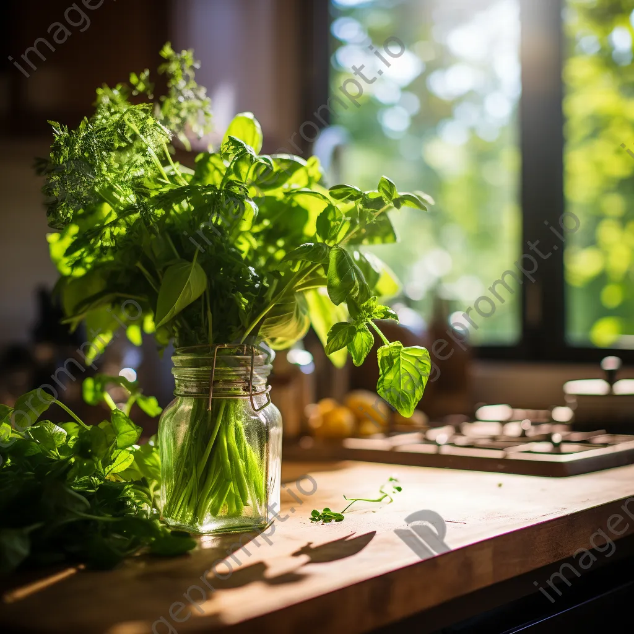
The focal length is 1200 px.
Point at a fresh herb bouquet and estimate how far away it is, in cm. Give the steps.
Location: (218, 257)
Opposite edges: (85, 121), (404, 413)
Size in pixels = √((404 − 85)² + (413 − 121)²) = 432 px
Physical size ≈ 31.6 cm
Distance = focal length × physical size / size in pixels = 1200 × 31.6 / 432 = 87.8 cm
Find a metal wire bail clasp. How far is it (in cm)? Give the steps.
Location: (249, 378)
Opposite edges: (217, 343), (259, 411)
Size in pixels = √((259 − 217)² + (411 − 343)²) = 80 px
Physical size ≈ 5.6 cm
Distance = focal length × physical size / size in pixels = 1200 × 5.6 / 80 = 84.0 cm
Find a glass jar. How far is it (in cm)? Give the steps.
Location: (220, 441)
Opposite edges: (217, 532), (222, 345)
Size in pixels = √((222 − 217)² + (532 − 345)²) = 187 px
Physical size ≈ 13.3 cm
Distance = focal length × physical size / size in pixels = 1200 × 13.3 / 187 = 85.3 cm
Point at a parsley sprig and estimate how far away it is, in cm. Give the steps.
Location: (340, 516)
Opposite edges: (311, 521), (400, 485)
Size in pixels = √((400 − 311)² + (521 − 485)²) = 96 px
Physical size ≈ 7.0 cm
Distance = focal length × physical size / size in pixels = 1200 × 7.0 / 96 = 87.5 cm
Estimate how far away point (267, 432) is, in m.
0.856
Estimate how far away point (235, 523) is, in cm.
84.1
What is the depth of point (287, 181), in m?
0.934
